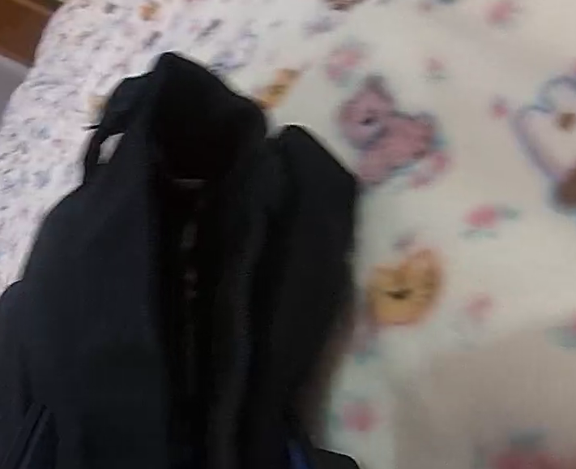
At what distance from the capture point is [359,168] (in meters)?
0.140

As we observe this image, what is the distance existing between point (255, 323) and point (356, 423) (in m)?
0.032

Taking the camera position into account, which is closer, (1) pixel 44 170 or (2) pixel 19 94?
(1) pixel 44 170

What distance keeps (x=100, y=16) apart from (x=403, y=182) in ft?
2.797

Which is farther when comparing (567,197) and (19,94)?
(19,94)

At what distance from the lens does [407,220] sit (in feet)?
0.391

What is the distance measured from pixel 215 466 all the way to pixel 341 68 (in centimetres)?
13.2

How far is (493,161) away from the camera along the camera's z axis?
106mm

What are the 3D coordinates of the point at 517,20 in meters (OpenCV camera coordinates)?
(0.061, -0.054, 0.109)

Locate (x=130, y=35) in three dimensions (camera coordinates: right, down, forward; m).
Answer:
(-0.142, -0.198, 0.444)

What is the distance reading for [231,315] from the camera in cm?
9.9

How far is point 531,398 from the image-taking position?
79 mm

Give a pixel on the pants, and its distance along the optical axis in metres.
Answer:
(186, 374), 0.095 metres

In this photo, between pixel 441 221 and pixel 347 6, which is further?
pixel 347 6

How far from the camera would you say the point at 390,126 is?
13.7 centimetres

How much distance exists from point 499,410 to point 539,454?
0.039 ft

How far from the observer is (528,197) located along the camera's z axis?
0.096m

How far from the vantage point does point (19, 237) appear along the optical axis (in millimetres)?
547
